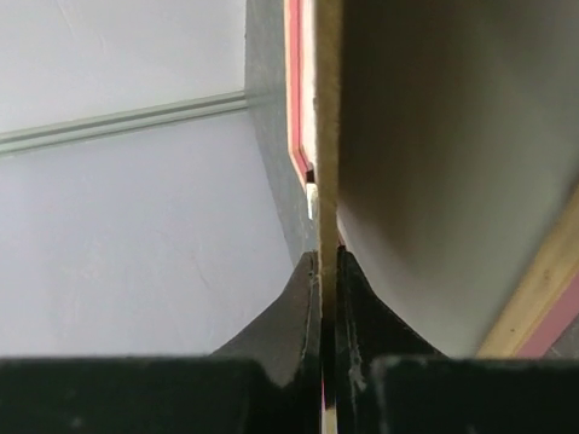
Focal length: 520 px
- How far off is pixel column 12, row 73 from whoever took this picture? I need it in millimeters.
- Approximately 782 mm.
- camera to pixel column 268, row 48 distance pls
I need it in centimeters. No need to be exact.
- Close to 64 cm.
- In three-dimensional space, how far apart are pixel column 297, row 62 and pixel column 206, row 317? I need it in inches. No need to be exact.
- Straight line: 22 in.
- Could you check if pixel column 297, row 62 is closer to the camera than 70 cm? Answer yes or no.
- yes
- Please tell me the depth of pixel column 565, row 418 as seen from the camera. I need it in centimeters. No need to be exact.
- It's about 3 cm away.
